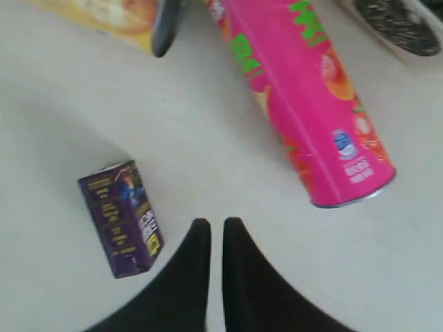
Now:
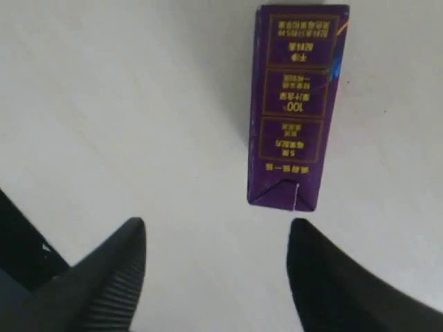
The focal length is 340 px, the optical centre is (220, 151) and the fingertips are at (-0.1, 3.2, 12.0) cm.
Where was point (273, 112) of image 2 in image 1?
[104, 224]
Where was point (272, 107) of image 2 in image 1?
[103, 222]
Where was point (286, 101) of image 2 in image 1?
[108, 217]
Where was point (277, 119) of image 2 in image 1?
[107, 227]
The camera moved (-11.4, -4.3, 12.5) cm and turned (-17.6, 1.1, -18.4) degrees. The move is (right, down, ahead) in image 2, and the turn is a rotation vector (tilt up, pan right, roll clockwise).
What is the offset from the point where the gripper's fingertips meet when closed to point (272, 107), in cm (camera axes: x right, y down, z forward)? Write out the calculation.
In image 1: (103, 222)
Lens distortion: small
Without the rotation = (103, 222) rotated by (17.6, -1.1, 18.4) degrees = (96, 76)
Shift in x = 96 - 272 = -176 px
Pixels from centre = 96 - 220 = -124 px
Depth = (focal length * move right - pixels from centre * move ahead) / shift = (340 * (-11.4) - (-124) * 12.5) / (-176) = (-3876 - (-1550)) / (-176) = -2326 / (-176) = 13.2 cm
Right of the camera = (x - centre x) * depth / focal length = (272 - 220) * 13.2 / 340 = 2.0 cm
Down from the camera = (y - centre y) * depth / focal length = (107 - 151) * 13.2 / 340 = -1.7 cm
Offset = (right, down, depth) - fingertips = (2.0, -1.7, 13.2) - (-0.1, 3.2, 12.0) = (2.1, -4.9, 1.2) cm
Would the fingertips close on that exact spot? no
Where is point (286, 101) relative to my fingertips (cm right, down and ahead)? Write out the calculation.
In image 1: (108, 217)
Lens distortion: small
Without the rotation = (108, 217) rotated by (17.6, -1.1, 18.4) degrees = (102, 73)
Shift in x = 102 - 286 = -184 px
Pixels from centre = 102 - 220 = -118 px
Depth = (focal length * move right - pixels from centre * move ahead) / shift = (340 * (-11.4) - (-118) * 12.5) / (-184) = (-3876 - (-1475)) / (-184) = -2401 / (-184) = 13.0 cm
Right of the camera = (x - centre x) * depth / focal length = (286 - 220) * 13.0 / 340 = 2.5 cm
Down from the camera = (y - centre y) * depth / focal length = (101 - 151) * 13.0 / 340 = -1.9 cm
Offset = (right, down, depth) - fingertips = (2.5, -1.9, 13.0) - (-0.1, 3.2, 12.0) = (2.6, -5.1, 1.0) cm
Would the fingertips close on that exact spot? no
